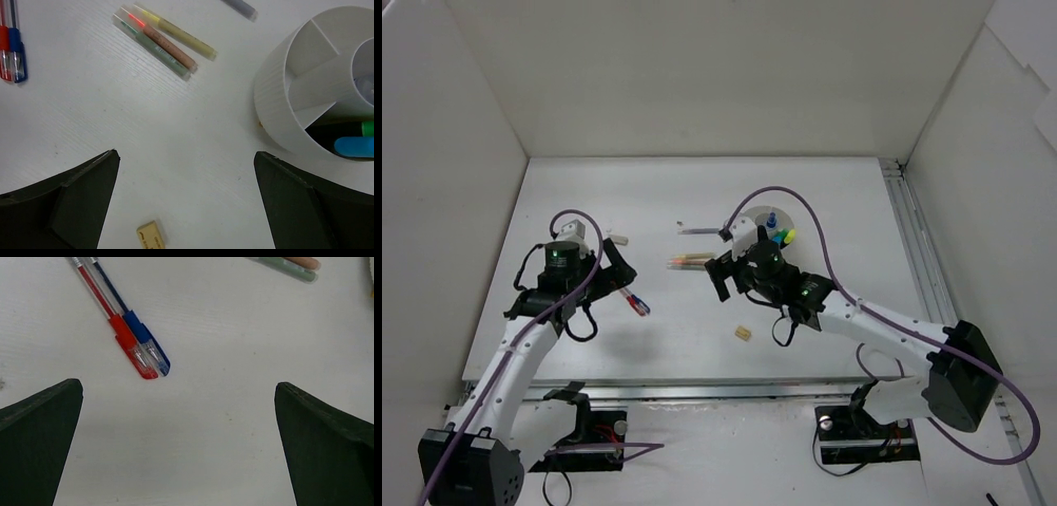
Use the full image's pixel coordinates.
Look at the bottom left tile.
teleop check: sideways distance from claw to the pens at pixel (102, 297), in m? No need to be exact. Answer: The off-center distance of the pens at pixel (102, 297) from the gripper centerline is 0.06 m to the left.
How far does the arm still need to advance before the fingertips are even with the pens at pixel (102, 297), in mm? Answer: The pens at pixel (102, 297) lies ahead of the gripper tips, along the gripper axis, by 113 mm.
